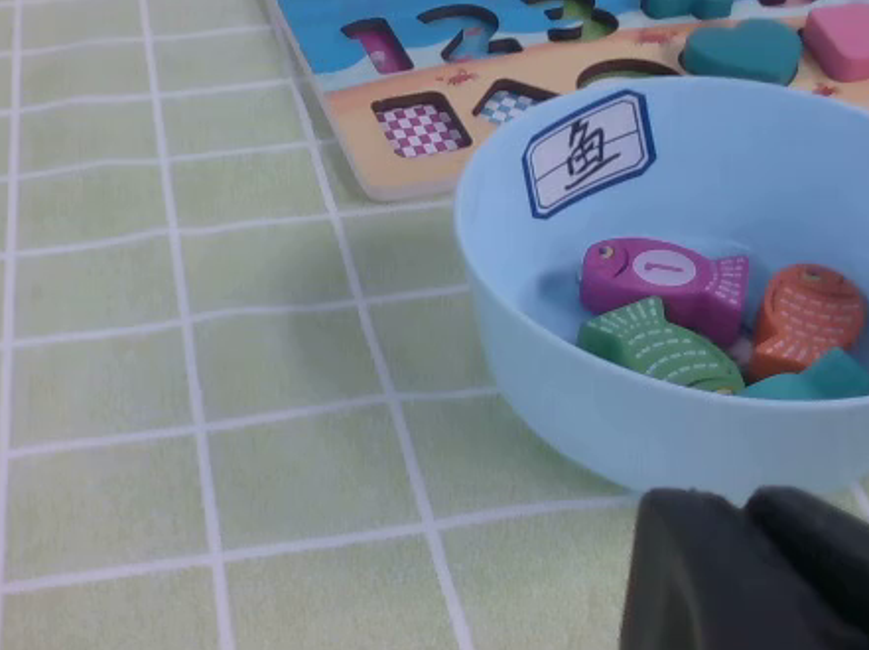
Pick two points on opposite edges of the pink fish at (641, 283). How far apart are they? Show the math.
Real span ≈ 3.9 cm
Edge pixels: (583, 273), (743, 303)
Apparent span = sqrt((743 - 583)^2 + (303 - 273)^2) = 163 px
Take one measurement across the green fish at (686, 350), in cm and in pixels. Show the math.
Real span ≈ 3.4 cm
Edge pixels: (600, 316), (739, 372)
Apparent span = sqrt((739 - 600)^2 + (372 - 316)^2) = 150 px
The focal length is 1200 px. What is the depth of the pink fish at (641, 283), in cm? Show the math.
Distance from the camera = focal length * real span / apparent span = 1200 * 3.9 / 163 = 28.7 cm
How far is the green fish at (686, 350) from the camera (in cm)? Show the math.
Distance from the camera = focal length * real span / apparent span = 1200 * 3.4 / 150 = 27.2 cm
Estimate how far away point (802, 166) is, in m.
0.307
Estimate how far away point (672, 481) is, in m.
0.250
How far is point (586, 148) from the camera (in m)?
0.313
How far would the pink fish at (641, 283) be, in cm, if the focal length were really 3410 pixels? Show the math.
Distance from the camera = focal length * real span / apparent span = 3410 * 3.9 / 163 = 81.6 cm
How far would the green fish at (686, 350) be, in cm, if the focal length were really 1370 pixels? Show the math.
Distance from the camera = focal length * real span / apparent span = 1370 * 3.4 / 150 = 31.1 cm
